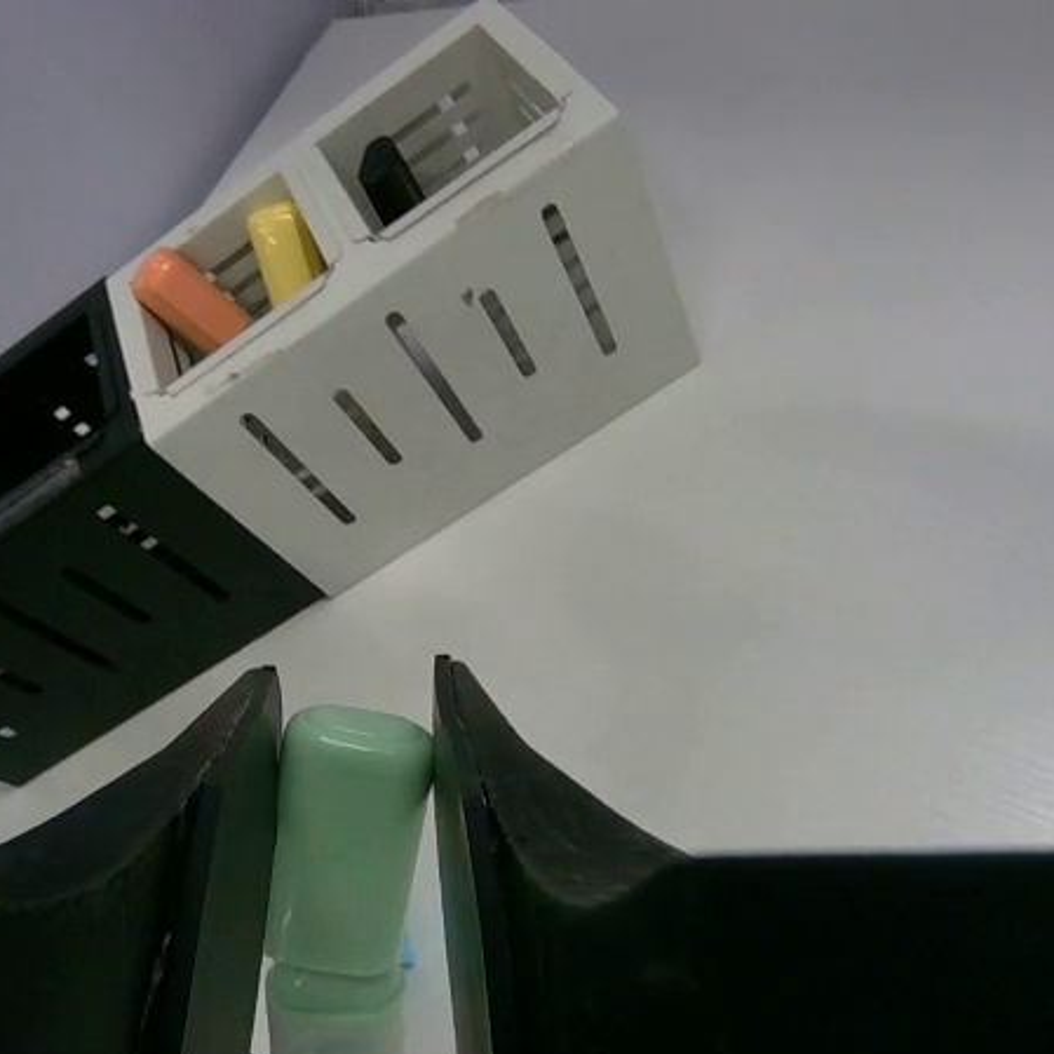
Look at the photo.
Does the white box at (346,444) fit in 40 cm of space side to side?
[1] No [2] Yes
2
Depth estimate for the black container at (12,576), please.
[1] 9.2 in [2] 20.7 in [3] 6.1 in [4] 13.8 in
4
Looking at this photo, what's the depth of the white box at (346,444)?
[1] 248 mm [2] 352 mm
2
